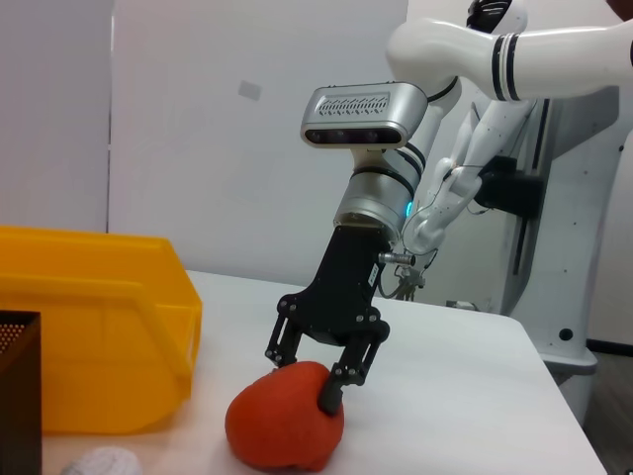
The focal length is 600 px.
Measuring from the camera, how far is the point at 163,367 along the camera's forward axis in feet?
1.408

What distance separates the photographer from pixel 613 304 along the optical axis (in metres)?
2.864

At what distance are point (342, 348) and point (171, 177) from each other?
39.2cm

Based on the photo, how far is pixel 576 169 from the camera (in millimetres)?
1980

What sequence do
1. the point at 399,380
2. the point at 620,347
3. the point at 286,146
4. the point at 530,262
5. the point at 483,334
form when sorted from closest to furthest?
the point at 399,380, the point at 483,334, the point at 286,146, the point at 530,262, the point at 620,347

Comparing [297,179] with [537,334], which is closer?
[297,179]

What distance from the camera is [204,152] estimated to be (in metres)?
0.867

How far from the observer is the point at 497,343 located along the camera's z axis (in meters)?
0.714

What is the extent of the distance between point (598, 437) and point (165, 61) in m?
2.042

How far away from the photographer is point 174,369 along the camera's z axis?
431 millimetres

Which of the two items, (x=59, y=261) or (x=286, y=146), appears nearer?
(x=59, y=261)

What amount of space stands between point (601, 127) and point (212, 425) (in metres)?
1.850

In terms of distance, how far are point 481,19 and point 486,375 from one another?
165.0 centimetres

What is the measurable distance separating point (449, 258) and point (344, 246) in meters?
2.315

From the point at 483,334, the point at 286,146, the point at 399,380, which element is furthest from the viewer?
the point at 286,146

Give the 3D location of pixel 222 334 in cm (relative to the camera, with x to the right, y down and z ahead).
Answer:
(-9.6, 10.3, 65.6)

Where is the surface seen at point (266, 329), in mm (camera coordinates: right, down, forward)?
(-49, 101, 684)

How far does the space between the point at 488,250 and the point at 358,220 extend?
233.0cm

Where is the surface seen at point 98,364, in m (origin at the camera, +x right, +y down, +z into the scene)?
(-0.148, 0.087, 0.424)

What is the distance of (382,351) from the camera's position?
0.654 meters

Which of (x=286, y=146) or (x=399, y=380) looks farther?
(x=286, y=146)

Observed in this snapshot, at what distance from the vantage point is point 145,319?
415 millimetres

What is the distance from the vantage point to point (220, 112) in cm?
85.2
